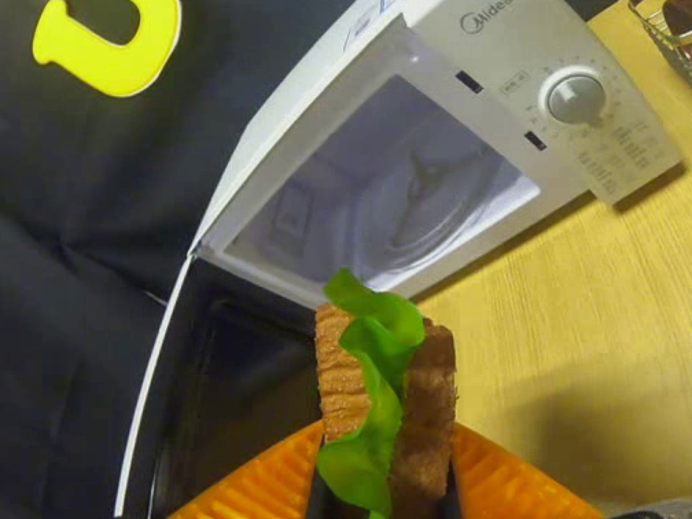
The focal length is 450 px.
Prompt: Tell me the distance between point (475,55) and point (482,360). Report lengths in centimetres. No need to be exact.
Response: I get 28 cm.

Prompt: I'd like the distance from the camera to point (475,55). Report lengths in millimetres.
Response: Looks like 230 mm.

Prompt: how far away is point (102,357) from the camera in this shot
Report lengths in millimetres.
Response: Estimated at 1102 mm.

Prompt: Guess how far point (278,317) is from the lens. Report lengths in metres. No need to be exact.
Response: Close to 0.42 m.

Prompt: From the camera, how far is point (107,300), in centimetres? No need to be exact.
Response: Its depth is about 109 cm.

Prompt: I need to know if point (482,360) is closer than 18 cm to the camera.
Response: no

